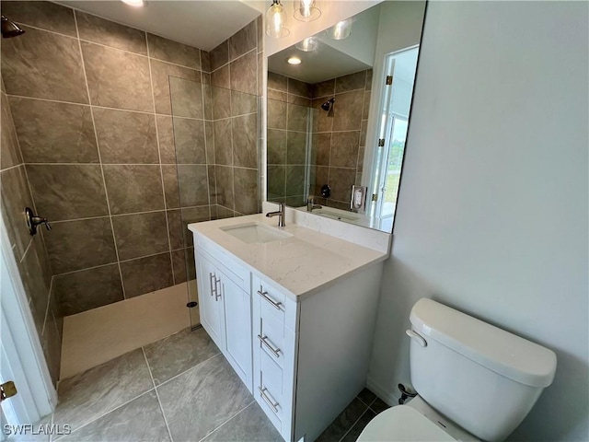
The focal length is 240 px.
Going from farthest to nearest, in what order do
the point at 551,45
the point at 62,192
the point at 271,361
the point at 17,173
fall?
the point at 62,192 → the point at 17,173 → the point at 271,361 → the point at 551,45

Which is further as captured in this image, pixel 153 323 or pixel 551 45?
pixel 153 323

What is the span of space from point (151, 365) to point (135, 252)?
1072 mm

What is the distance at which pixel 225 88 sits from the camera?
2.14 meters

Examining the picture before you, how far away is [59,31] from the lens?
163 centimetres

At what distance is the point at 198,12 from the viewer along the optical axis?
163 cm

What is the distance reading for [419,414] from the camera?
89 centimetres

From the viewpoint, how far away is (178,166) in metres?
2.19

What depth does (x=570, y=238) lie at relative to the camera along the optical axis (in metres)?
0.77

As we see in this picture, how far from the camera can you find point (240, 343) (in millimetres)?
1327

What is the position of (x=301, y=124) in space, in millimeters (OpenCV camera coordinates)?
(48, -666, 1666)

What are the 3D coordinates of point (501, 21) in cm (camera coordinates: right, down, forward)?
(70, -68, 82)

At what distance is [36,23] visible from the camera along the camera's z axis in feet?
5.10

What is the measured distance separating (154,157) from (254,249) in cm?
154

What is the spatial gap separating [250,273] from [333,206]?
693 mm

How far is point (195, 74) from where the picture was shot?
225 cm

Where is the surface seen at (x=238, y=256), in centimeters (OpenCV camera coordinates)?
(-27, 17, 116)

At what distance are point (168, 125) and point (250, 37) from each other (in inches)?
40.5

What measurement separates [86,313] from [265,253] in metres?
1.94

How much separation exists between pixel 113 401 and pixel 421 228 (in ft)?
6.12

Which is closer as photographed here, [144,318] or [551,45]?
[551,45]

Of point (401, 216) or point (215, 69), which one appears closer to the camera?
point (401, 216)

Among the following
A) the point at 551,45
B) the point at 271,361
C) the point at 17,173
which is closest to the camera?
the point at 551,45
